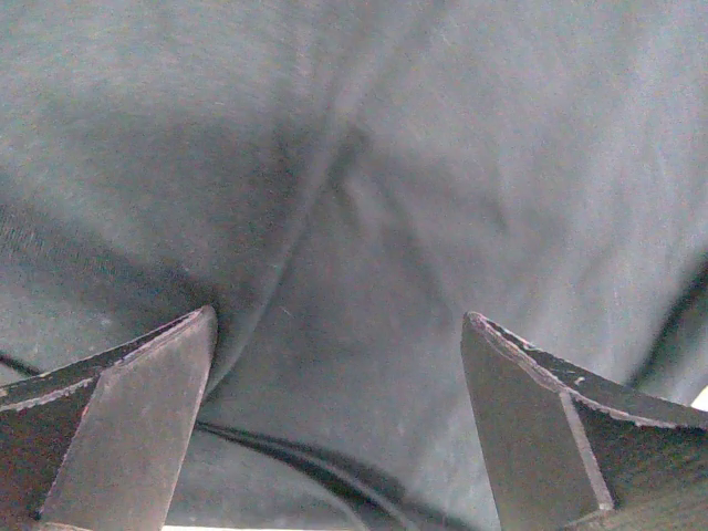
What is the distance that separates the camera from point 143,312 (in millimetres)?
143

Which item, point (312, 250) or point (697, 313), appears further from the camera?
point (697, 313)

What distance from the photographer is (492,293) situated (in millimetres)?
195

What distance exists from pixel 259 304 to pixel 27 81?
9.2cm

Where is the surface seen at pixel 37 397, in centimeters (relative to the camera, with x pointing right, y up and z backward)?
(-5.3, -2.2, -7.2)

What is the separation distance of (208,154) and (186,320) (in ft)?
0.167

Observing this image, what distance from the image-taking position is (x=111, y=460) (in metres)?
0.087

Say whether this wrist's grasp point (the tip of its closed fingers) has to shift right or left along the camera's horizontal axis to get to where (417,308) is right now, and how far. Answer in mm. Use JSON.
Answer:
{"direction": "right", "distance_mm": 33}

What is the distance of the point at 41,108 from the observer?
114 millimetres

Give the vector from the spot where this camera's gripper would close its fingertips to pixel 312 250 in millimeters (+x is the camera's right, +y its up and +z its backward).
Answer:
(-8, 24, -8)

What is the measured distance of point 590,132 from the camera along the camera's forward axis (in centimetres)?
18.2

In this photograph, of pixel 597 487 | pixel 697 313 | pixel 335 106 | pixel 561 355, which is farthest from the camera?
pixel 697 313

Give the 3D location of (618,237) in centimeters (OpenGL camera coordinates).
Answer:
(13.1, 1.5, -21.2)

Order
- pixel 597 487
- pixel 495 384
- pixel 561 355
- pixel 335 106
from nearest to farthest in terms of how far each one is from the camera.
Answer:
pixel 597 487
pixel 495 384
pixel 335 106
pixel 561 355

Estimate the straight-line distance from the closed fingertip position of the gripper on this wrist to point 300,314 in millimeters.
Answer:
21

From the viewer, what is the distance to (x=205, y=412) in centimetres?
16.4

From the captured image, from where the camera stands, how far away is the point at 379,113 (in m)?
0.147

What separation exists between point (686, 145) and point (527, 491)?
0.651ft

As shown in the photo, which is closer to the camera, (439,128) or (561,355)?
(439,128)

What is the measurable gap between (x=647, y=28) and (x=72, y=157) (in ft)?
0.705

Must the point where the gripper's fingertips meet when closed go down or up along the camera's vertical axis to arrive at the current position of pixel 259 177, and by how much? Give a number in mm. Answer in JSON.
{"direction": "up", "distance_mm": 47}

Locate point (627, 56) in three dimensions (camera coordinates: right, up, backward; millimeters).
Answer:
(112, 86, -175)

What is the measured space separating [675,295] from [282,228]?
0.233 m

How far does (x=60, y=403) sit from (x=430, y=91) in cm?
13.8

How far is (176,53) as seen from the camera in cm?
12.0

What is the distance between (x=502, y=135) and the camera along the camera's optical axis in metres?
0.167

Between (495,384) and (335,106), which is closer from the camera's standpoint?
(495,384)
